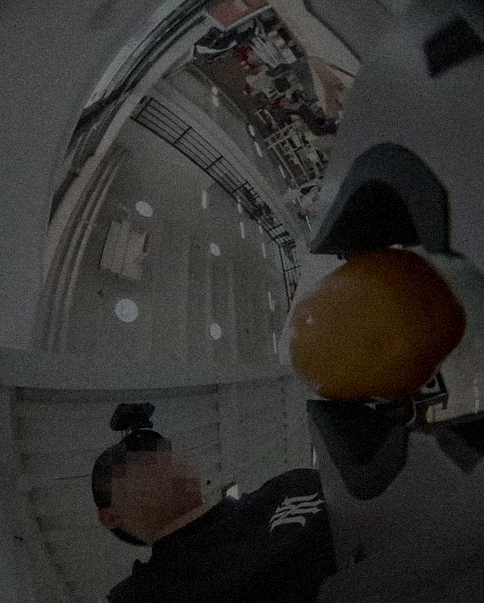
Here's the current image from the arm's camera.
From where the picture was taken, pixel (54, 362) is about 0.71 metres away.
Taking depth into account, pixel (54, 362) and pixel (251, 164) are 6.33 metres apart.
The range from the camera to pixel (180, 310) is 5.14 metres.
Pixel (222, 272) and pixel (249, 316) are 2.09 metres apart.
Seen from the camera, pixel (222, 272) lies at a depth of 7.09 metres.
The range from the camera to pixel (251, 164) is 5.00 metres.
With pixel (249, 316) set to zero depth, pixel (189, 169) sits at -2.47 metres.
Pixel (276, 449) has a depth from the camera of 2.54 metres.
